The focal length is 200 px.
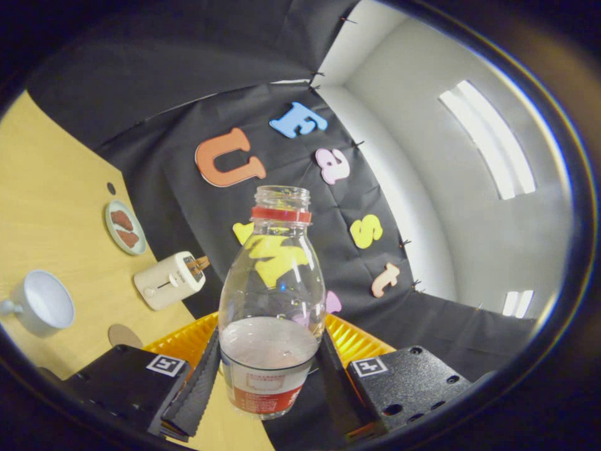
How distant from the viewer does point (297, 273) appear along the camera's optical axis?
0.095 meters

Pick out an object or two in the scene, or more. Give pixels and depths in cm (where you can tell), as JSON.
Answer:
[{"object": "table", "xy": [38, 188]}, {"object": "open bottle", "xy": [270, 300], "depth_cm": 8.9}, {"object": "cup", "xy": [41, 304]}]

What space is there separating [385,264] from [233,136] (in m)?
1.199

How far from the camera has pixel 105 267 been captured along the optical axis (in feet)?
0.932

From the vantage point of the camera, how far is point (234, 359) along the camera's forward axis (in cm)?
8.2

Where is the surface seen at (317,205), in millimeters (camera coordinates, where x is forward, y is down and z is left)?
(1036, -114, -89)

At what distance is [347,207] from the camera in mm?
1120

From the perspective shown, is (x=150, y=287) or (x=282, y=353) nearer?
(x=282, y=353)

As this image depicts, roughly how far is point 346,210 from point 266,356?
3.545 ft

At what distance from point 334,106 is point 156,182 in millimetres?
1404

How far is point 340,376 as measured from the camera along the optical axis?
0.209 ft

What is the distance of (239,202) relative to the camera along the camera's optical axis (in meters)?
0.852

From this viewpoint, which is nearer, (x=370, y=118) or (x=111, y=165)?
(x=111, y=165)

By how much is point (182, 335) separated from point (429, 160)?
195.1cm

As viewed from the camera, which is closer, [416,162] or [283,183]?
[283,183]

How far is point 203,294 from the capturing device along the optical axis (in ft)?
2.335

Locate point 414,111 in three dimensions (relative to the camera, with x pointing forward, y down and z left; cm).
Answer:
(121.5, -105.9, -98.1)

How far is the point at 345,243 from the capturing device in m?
1.075
